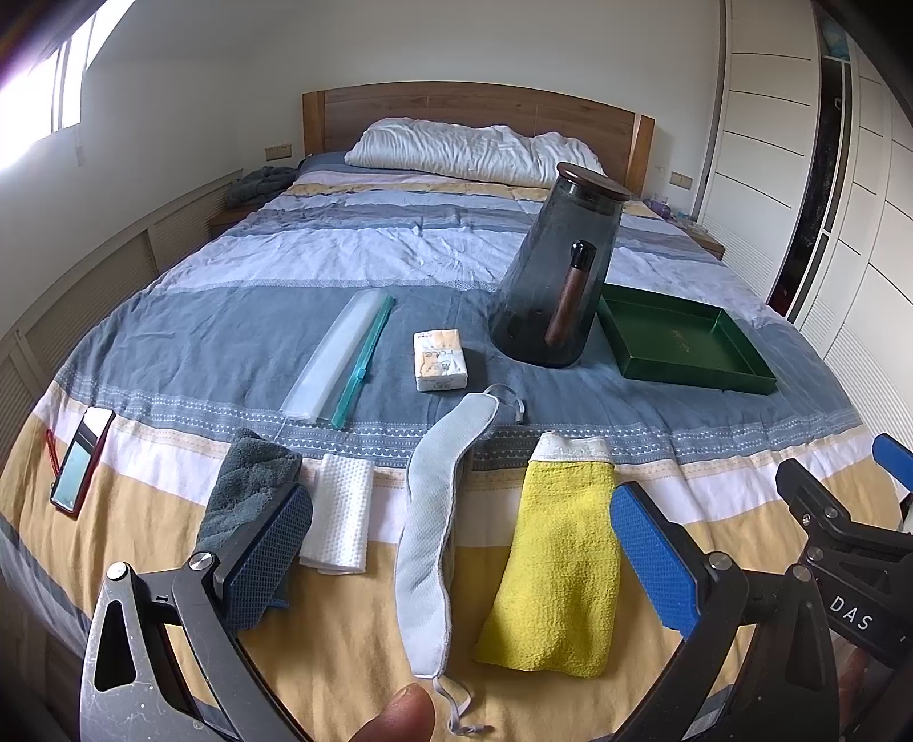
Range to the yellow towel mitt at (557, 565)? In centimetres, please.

21.1

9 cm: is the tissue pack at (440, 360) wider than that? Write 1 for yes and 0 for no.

0

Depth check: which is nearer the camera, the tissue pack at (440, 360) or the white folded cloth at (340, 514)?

white folded cloth

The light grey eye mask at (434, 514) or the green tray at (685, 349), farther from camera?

green tray

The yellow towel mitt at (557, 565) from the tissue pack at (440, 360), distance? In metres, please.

0.238

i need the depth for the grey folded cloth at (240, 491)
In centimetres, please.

23.0

